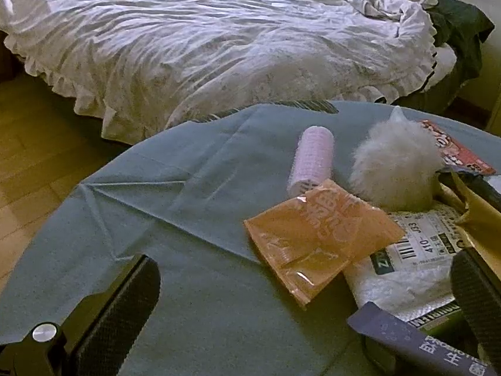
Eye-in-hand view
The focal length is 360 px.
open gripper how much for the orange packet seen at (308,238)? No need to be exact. 6 centimetres
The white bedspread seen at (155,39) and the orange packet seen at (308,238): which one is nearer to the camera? The orange packet
